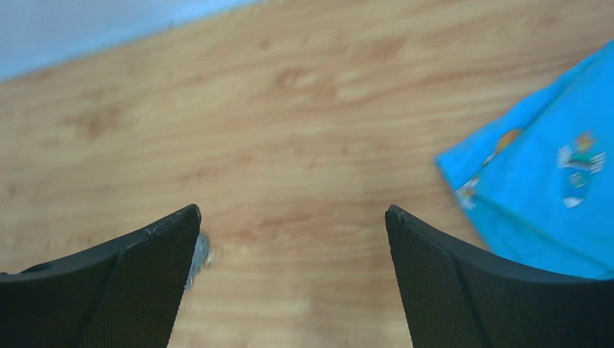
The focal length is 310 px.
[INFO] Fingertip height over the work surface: 16 centimetres.
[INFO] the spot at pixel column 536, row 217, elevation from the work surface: 2 centimetres.
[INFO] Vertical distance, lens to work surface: 29 centimetres.
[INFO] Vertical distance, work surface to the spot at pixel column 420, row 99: 0 centimetres.
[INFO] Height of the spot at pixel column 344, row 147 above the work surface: 0 centimetres.
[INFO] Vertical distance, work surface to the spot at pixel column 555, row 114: 3 centimetres.
